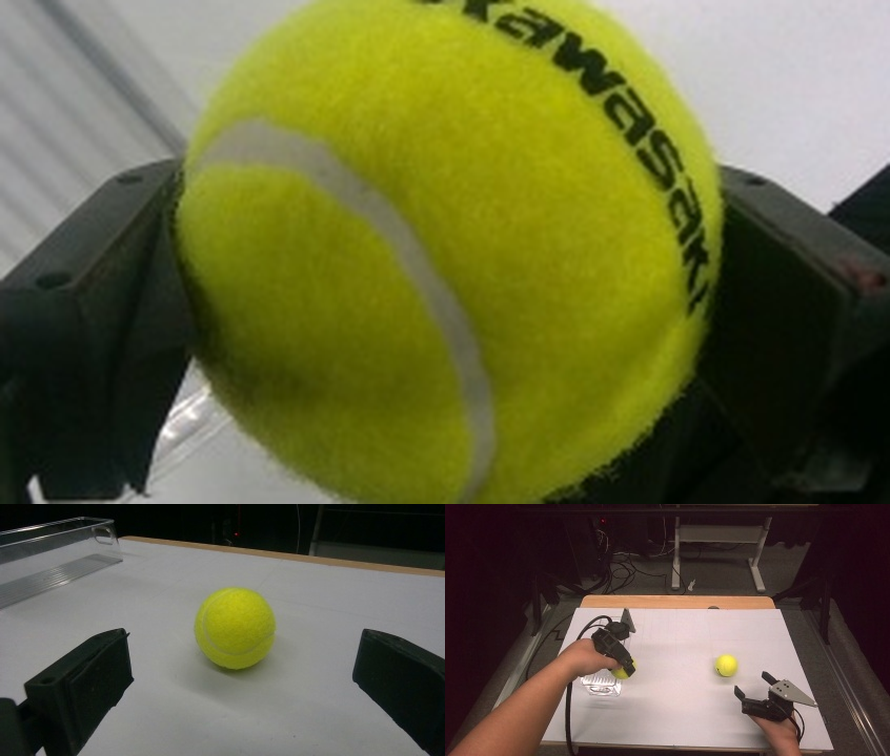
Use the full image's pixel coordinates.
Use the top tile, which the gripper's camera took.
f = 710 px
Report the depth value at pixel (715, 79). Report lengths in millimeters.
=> 256 millimeters
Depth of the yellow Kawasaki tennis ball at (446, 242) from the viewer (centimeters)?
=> 7.9 centimeters
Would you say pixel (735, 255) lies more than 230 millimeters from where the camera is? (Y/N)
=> N
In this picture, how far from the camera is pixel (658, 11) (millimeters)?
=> 244 millimeters
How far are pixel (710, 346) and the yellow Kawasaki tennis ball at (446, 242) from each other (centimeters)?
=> 4.7 centimeters
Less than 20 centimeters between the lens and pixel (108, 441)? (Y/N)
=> Y
